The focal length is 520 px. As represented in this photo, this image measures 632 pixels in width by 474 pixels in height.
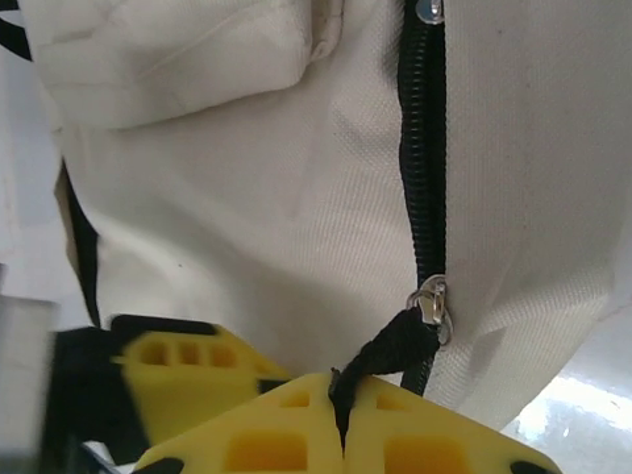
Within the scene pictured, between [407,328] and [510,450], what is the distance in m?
0.044

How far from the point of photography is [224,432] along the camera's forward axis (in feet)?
0.234

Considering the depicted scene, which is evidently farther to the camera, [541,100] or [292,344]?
[292,344]

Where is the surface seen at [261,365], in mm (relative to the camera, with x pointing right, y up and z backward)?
(-20, -46, -190)

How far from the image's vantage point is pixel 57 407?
0.163m

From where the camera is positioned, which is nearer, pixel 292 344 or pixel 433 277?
pixel 433 277

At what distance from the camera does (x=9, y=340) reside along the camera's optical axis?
0.103 meters

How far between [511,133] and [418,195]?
0.076 ft

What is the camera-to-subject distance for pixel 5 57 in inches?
16.64

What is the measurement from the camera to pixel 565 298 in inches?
4.49

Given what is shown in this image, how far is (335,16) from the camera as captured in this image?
127 mm

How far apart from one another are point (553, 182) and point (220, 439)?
83 millimetres

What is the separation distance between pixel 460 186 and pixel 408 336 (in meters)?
0.033

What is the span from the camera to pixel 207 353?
0.187m

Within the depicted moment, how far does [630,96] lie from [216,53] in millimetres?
106

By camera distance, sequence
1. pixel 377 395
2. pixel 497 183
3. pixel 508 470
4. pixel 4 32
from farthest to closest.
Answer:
pixel 4 32, pixel 497 183, pixel 377 395, pixel 508 470

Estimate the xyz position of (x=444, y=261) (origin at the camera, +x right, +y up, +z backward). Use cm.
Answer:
(2.8, -0.5, -11.0)

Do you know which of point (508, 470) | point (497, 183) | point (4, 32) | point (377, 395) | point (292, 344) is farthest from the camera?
point (4, 32)

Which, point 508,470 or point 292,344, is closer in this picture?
point 508,470

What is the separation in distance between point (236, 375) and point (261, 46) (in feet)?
0.364

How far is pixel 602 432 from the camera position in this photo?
191 mm

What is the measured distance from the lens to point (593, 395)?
0.190 meters

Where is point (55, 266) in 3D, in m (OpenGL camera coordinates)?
(-0.216, -0.024, -0.437)
